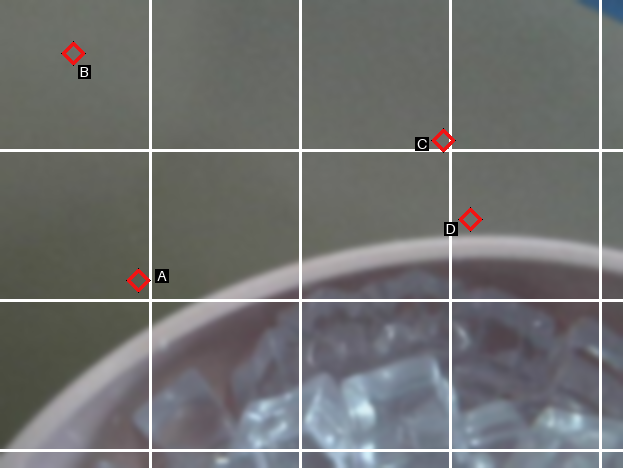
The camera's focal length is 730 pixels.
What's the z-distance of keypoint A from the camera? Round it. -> Keypoint A is at a depth of 21 cm.
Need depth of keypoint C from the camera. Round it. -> In this image, the depth of keypoint C is roughly 22 cm.
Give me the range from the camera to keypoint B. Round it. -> From the lens, keypoint B is about 20 cm away.
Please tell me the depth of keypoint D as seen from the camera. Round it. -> The scene depth at keypoint D is 22 cm.
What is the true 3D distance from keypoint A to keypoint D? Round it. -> The distance separating keypoint A and keypoint D is roughly 10 cm.
